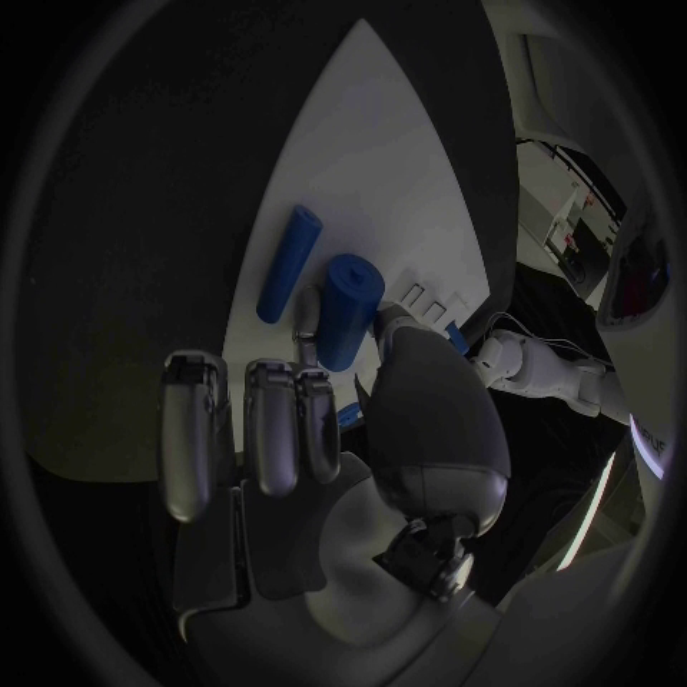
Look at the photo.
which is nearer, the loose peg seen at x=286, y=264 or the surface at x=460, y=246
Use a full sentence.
Between the loose peg seen at x=286, y=264 and the surface at x=460, y=246, the one that comes first in depth is the loose peg seen at x=286, y=264.

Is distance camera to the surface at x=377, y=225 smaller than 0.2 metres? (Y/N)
Y.

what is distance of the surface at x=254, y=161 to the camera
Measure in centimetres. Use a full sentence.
The surface at x=254, y=161 lies at roughly 5.9 centimetres from the camera.

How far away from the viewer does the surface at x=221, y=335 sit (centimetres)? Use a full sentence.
The camera sees the surface at x=221, y=335 at a depth of 11.1 centimetres.

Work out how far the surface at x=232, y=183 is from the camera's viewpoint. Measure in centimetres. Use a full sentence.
Seen from the camera, the surface at x=232, y=183 lies at a depth of 6.1 centimetres.

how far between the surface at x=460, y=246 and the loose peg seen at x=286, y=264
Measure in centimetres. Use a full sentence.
Measured point to point, the surface at x=460, y=246 and the loose peg seen at x=286, y=264 are 16.8 centimetres apart.

